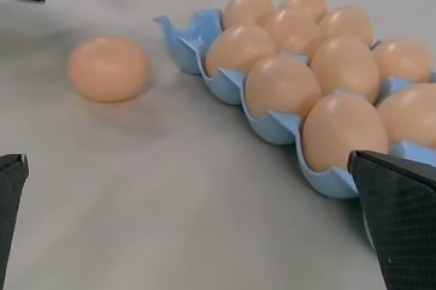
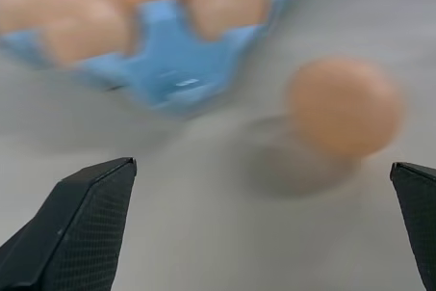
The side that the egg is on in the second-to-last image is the left.
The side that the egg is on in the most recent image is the right.
